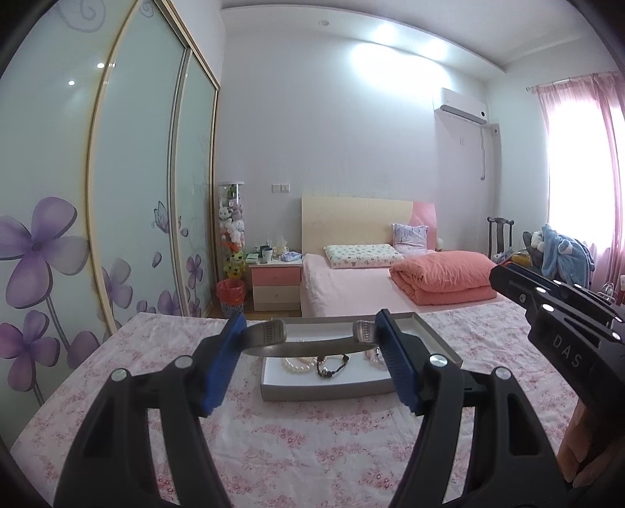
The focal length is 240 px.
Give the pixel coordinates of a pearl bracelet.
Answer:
(295, 363)

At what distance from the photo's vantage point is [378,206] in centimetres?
233.3

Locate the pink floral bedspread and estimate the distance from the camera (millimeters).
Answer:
(296, 441), 227 millimeters

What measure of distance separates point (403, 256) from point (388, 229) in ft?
1.34

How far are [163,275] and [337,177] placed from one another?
1.79 metres

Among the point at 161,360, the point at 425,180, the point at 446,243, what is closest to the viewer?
the point at 161,360

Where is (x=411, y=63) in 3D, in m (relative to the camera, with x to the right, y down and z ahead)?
(1.223, -2.363, 2.054)

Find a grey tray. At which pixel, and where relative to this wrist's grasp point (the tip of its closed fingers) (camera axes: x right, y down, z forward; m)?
(324, 389), offset (0.017, 0.149, 0.163)

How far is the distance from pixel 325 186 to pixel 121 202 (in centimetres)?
184.7

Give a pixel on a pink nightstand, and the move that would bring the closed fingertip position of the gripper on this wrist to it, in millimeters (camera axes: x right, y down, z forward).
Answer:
[275, 283], offset (-316, 210, 1945)

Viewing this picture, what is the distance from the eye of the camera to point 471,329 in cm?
45.9

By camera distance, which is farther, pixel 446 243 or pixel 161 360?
pixel 446 243

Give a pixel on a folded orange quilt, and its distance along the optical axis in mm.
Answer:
(441, 279), 1221 mm

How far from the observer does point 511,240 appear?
2.11m

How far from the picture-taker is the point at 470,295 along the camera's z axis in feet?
4.06

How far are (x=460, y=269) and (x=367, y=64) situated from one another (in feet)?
7.89

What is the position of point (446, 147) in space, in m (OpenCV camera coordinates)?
(1.608, -1.290, 2.335)

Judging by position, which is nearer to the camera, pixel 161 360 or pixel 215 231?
pixel 161 360

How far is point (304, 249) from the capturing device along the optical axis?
91.37 inches

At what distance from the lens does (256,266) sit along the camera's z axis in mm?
2028

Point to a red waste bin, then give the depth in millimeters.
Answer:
[231, 296], 1936 millimeters

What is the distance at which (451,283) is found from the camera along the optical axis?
3.984 feet

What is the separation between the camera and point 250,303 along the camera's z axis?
2188 millimetres
